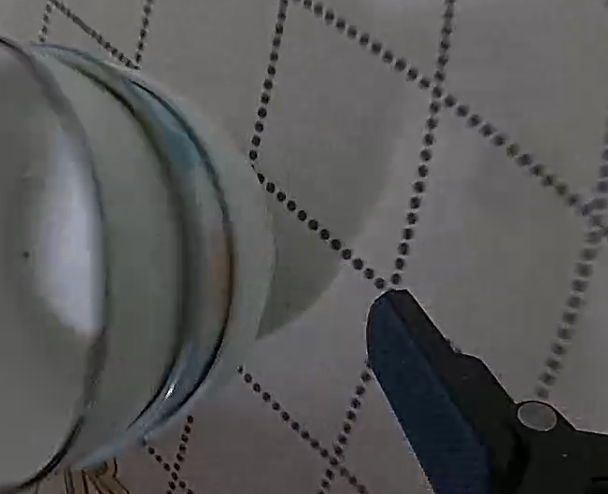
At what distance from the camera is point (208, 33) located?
18.3 centimetres

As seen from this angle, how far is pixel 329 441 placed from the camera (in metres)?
0.181

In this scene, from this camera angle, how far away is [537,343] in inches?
6.11

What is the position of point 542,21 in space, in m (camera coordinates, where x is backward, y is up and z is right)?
(-0.145, 0.058, 0.071)

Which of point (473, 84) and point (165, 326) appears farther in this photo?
point (473, 84)

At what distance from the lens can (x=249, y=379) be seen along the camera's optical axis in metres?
0.191

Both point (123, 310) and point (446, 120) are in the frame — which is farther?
point (446, 120)

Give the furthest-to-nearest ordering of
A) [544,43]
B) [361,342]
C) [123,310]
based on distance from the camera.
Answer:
[361,342] → [544,43] → [123,310]

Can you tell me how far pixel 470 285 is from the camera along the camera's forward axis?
0.161 metres

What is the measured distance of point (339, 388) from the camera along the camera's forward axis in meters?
0.178

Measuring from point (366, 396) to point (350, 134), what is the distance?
8.0cm

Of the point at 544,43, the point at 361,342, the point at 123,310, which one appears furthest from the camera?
the point at 361,342

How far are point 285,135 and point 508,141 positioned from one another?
0.069 metres

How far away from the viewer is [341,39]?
167mm

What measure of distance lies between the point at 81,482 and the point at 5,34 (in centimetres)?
20.6

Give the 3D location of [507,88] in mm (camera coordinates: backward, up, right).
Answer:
(-151, 41, 59)

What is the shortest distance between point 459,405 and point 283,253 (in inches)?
4.03

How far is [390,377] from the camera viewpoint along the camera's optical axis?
108mm

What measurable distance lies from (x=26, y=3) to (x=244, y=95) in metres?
0.121

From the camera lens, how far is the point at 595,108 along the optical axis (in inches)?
5.61

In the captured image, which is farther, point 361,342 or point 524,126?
point 361,342

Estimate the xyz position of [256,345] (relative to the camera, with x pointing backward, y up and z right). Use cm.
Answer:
(-18.8, -3.2, -1.5)

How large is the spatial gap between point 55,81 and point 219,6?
100 millimetres
